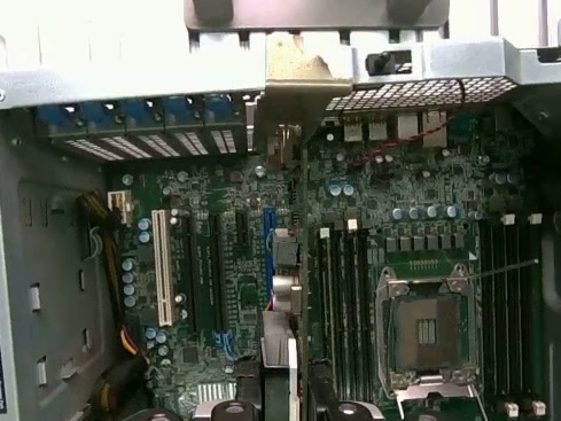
the motherboard at (199, 341) distance from lens: 33.7 cm
camera depth of the CPU socket at (429, 329): 34.9 cm
camera depth of pixel (357, 101): 28.8 cm
pixel (472, 265) z distance from camera: 35.2 cm
true distance pixel (318, 135) to the CPU socket at (429, 329): 17.1 cm
pixel (459, 257) distance to camera: 35.2 cm
measured depth of pixel (146, 127): 23.3 cm
pixel (472, 265) → the motherboard at (199, 341) length: 21.8 cm
